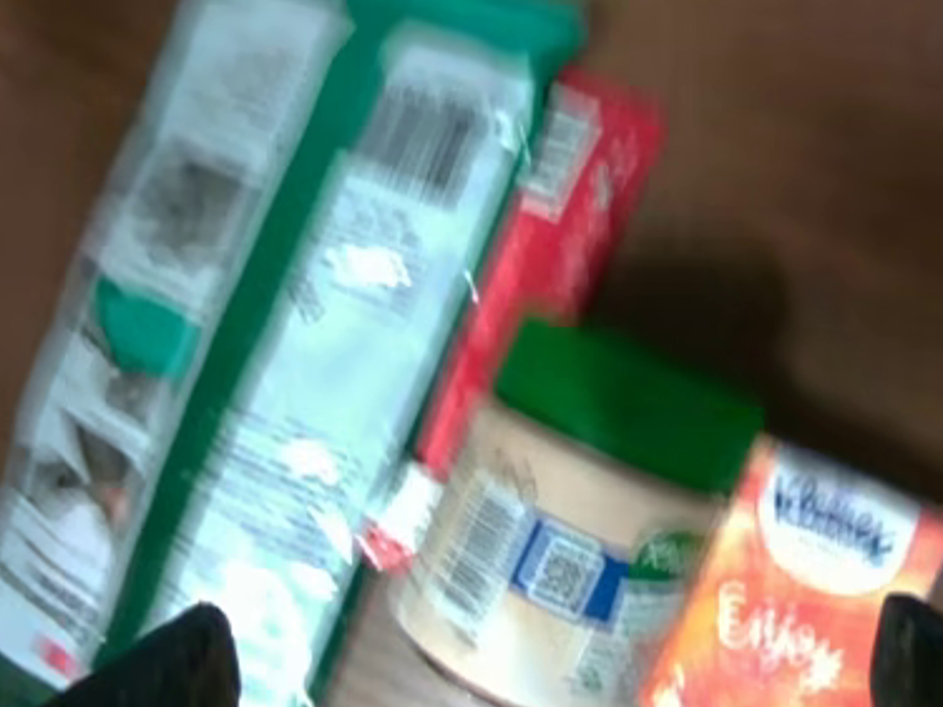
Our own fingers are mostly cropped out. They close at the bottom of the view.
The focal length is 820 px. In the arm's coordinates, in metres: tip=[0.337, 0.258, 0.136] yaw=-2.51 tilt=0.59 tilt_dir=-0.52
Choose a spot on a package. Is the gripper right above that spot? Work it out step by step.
Package: at (831, 542)
Spot straight below the gripper: (643, 578)
Gap right in the image ≈ 0.041 m
Gap up in the image ≈ 0.006 m
Image right, in the arm's axes = (cos(yaw), sin(yaw)) = (cos(-2.51), sin(-2.51)) = (-0.807, -0.590)
Image up, in the arm's axes = (-sin(yaw), cos(yaw)) = (0.590, -0.807)
Move = gap right × image right + gap up × image up = 0.041 × (-0.807, -0.590) + 0.006 × (0.590, -0.807) = (-0.030, -0.029) m
Target = tip + move = (0.337, 0.258) + (-0.030, -0.029) = (0.307, 0.229) m
Length of the move = √((-0.030)² + (-0.029)²) = 0.042 m
Lined up (within 0.02 m)? 0.042 ≥ 0.02, so no
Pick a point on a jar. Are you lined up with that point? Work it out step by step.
Jar: at (539, 595)
Spot straight below the gripper: (643, 578)
Gap right in the image ≈ -0.022 m
Gap up in the image ≈ -0.004 m
Image right, in the arm's axes = (cos(yaw), sin(yaw)) = (cos(-2.51), sin(-2.51)) = (-0.807, -0.590)
Image up, in the arm's axes = (-sin(yaw), cos(yaw)) = (0.590, -0.807)
Move = gap right × image right + gap up × image up = -0.022 × (-0.807, -0.590) + (-0.004) × (0.590, -0.807) = (0.015, 0.016) m
Target = tip + move = (0.337, 0.258) + (0.015, 0.016) = (0.352, 0.274) m
Length of the move = √(0.015² + 0.016²) = 0.022 m
Lined up (within 0.02 m)? 0.022 ≥ 0.02, so no
